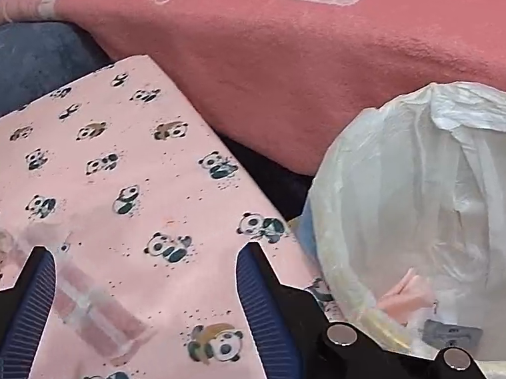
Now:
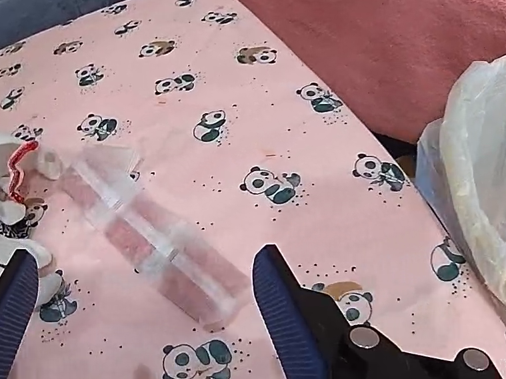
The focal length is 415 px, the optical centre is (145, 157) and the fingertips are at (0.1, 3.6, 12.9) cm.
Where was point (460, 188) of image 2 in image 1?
[322, 237]
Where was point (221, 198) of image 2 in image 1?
[128, 261]
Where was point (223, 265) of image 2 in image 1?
[125, 315]
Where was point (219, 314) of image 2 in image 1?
[119, 352]
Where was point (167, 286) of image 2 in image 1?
[85, 333]
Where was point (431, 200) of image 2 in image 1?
[309, 246]
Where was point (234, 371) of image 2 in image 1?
out of view
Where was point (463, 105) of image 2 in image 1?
[340, 157]
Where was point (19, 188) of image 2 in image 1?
out of view
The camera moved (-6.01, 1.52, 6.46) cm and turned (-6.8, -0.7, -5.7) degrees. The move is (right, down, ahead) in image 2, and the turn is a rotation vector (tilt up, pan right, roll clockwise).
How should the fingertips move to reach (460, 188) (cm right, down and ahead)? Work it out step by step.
Match in image 1: (322, 237)
Lens distortion: too large to triangulate
Estimated depth ≈ 17.5 cm
Right of the camera ≈ 16.9 cm
Down from the camera ≈ 1.7 cm
Offset = (right, down, depth) − fingertips = (16.9, 1.7, 17.5) − (0.1, 3.6, 12.9) = (16.8, -1.9, 4.6) cm
Between the fingers? no
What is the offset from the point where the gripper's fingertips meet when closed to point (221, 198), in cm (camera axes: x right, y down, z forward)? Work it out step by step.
Match in image 1: (128, 261)
Lens distortion: small
Corrected for the turn = (128, 261) rotated by (6.8, 0.7, 5.7) degrees = (126, 208)
Disparity in x = 126 − 221 = -95 px
Pixels from centre = 126 − 145 = -19 px
Depth = (focal length × move right − pixels from centre × move ahead) / disparity = (415 × (-6.01) − (-19) × 6.46) / (-95) = (-2494.15 − (-122.74)) / (-95) = -2371.41 / (-95) = 25.0 cm
Right of the camera = (x − centre x) × depth / focal length = (221 − 145) × 25.0 / 415 = 4.6 cm
Down from the camera = (y − centre y) × depth / focal length = (198 − 157) × 25.0 / 415 = 2.5 cm
Offset = (right, down, depth) − fingertips = (4.6, 2.5, 25.0) − (0.1, 3.6, 12.9) = (4.5, -1.1, 12.1) cm
Between the fingers? no
